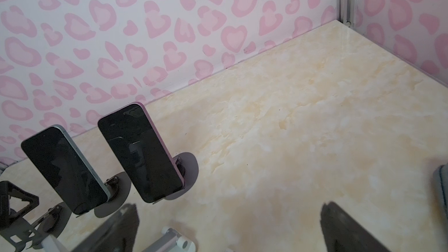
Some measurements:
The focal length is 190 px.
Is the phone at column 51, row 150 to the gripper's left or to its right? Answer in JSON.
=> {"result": "left"}
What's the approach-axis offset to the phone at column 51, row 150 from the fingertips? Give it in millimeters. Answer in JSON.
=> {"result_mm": 183}
